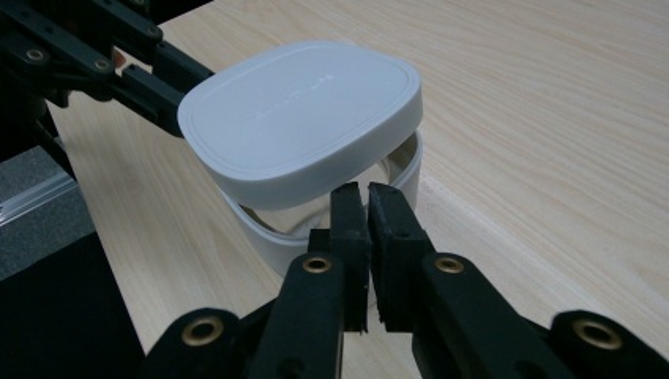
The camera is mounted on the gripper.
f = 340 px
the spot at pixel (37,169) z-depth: 118.7 cm
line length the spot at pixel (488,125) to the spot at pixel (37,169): 147.8 cm
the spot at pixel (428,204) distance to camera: 23.0 cm
